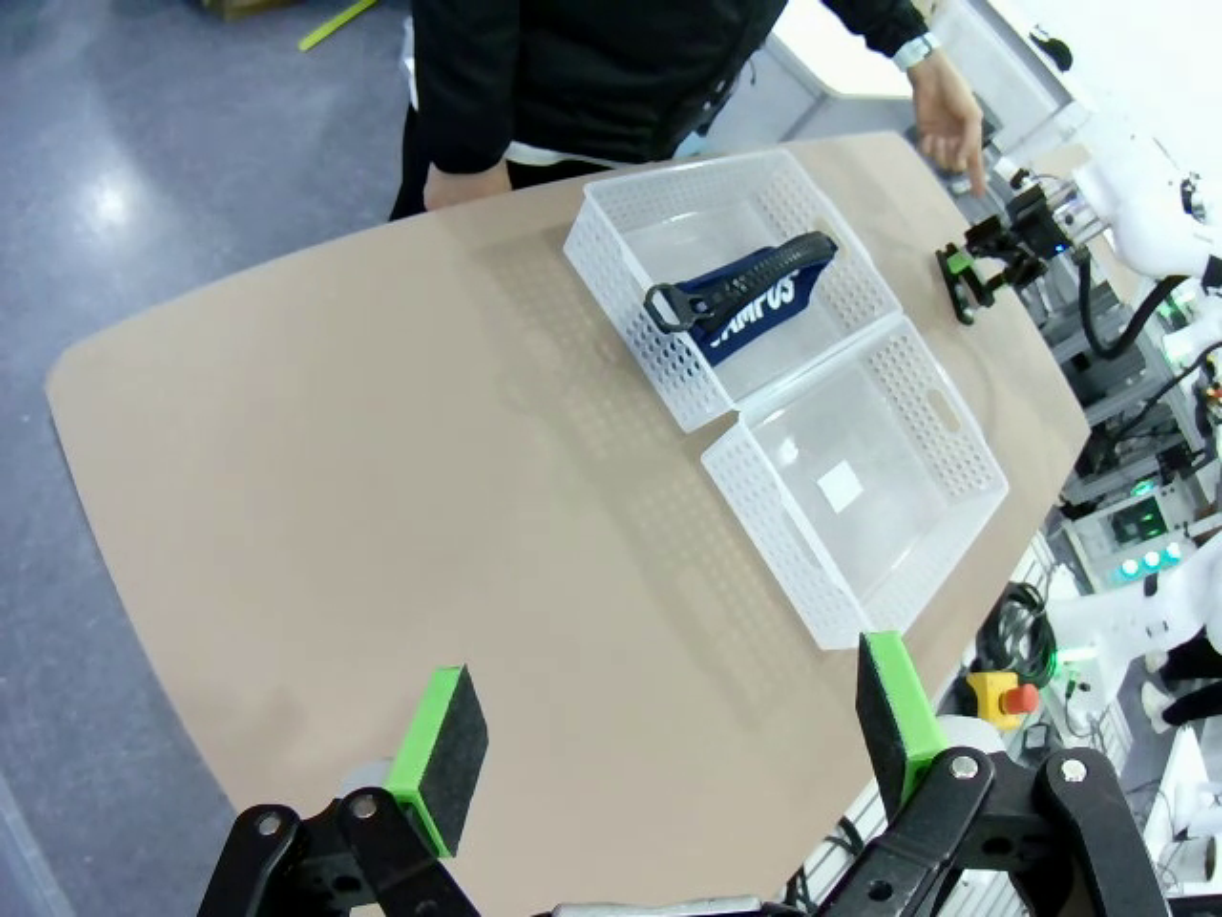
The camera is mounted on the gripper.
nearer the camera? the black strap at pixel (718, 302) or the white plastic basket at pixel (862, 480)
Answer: black strap
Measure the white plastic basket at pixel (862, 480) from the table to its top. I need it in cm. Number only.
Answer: 7.2
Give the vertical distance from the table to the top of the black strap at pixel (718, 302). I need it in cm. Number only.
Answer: 8.6
